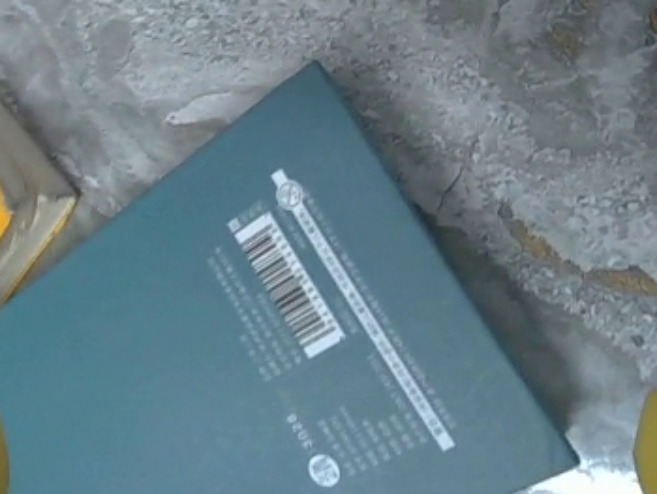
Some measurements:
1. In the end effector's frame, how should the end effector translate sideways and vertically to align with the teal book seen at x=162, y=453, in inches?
left: 1.4, down: 2.6
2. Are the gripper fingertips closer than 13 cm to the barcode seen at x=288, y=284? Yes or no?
Yes.
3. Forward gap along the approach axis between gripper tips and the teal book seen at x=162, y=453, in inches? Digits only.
2.1
